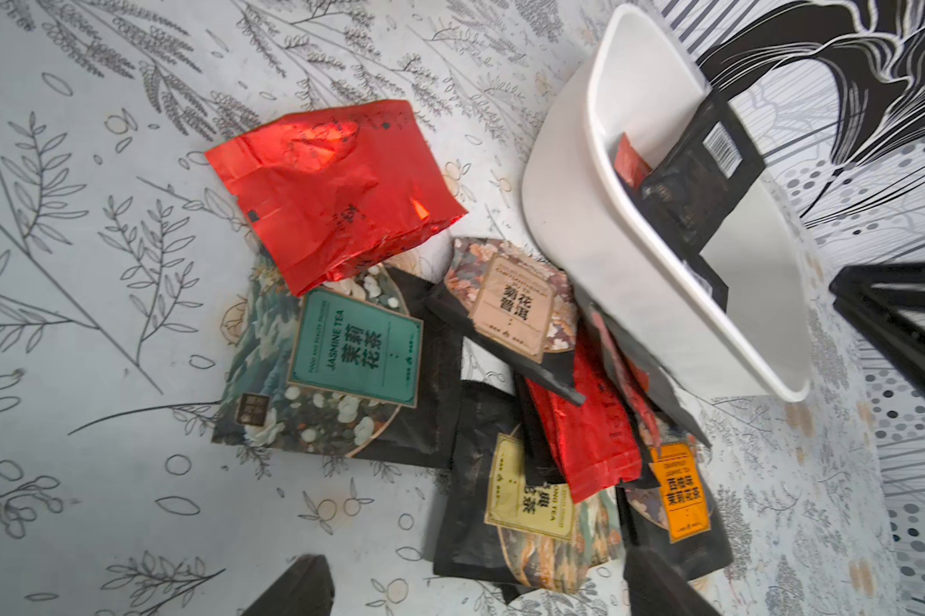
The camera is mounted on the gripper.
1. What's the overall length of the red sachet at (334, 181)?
8.0 centimeters
